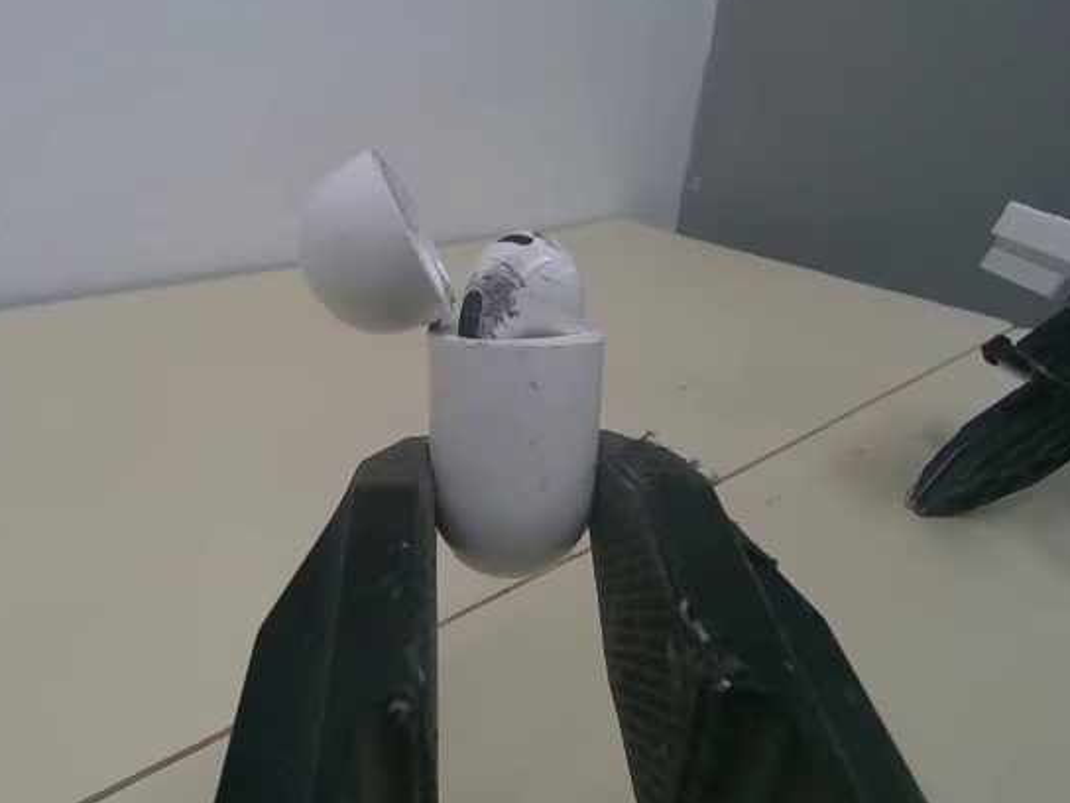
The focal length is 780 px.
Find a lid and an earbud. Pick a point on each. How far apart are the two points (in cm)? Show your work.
Lid: pixel (378, 274), depth ~ 8.2 cm
Earbud: pixel (522, 294), depth ~ 8.3 cm
Difference across the image ~ 1.5 cm
Depth difference = 8.3 - 8.2 = 0.1 cm
Total distance = sqrt(difference across the image**2 + depth difference**2) = sqrt(1.5**2 + 0.1**2) = 1.5 cm
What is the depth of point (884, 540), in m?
0.305
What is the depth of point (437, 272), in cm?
8.6
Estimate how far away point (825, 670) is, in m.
0.061
